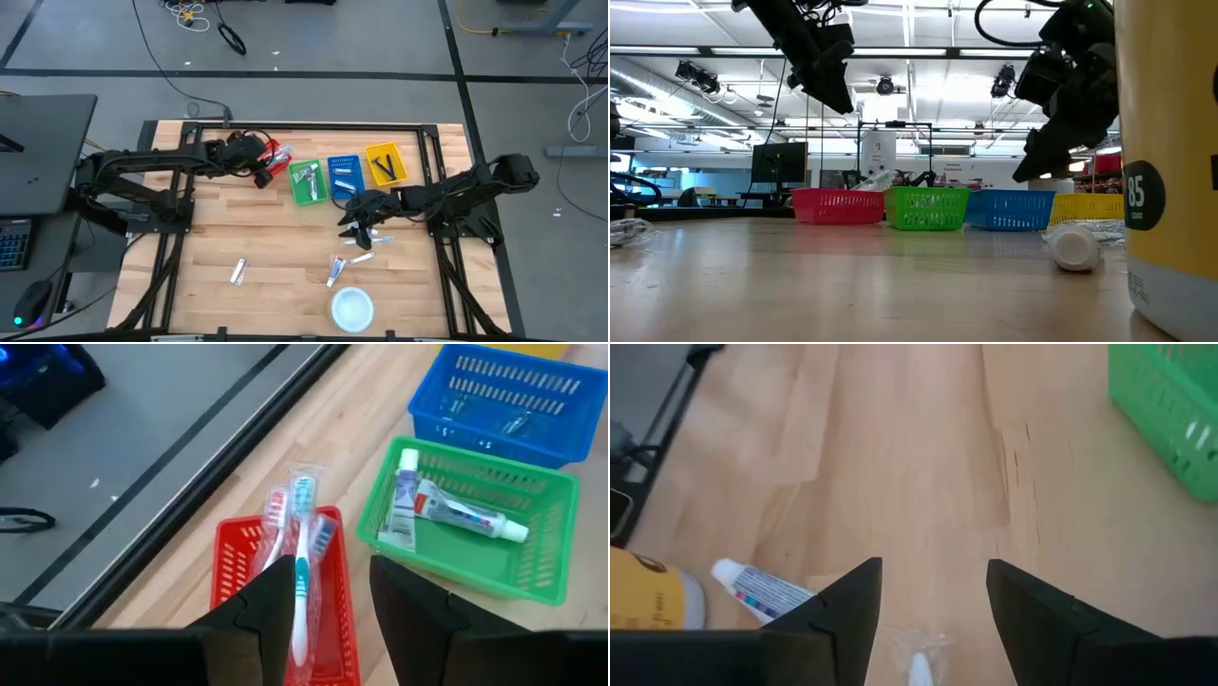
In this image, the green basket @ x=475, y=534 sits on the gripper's right.
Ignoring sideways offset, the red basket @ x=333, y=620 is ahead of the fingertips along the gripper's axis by 5 inches.
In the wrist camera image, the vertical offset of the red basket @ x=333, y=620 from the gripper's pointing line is 5 inches down.
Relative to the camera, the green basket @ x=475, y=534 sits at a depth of 11 inches.
